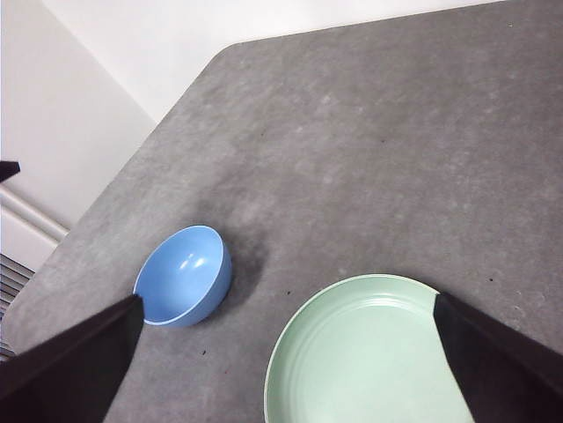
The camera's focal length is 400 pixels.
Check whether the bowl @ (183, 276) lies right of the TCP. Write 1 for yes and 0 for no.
0
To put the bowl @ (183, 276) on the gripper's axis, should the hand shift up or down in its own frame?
Down.
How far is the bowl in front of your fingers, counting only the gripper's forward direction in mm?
~368mm.
